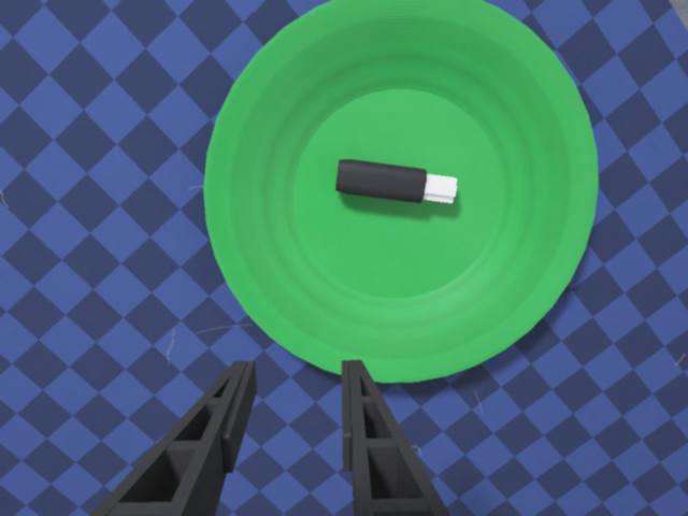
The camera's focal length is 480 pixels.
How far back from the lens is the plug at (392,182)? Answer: 222 millimetres
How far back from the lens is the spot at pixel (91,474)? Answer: 273 millimetres
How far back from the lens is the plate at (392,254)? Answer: 245 millimetres
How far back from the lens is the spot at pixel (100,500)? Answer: 277 millimetres
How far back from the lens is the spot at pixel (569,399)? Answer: 273 millimetres
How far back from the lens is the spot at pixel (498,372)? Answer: 268 millimetres
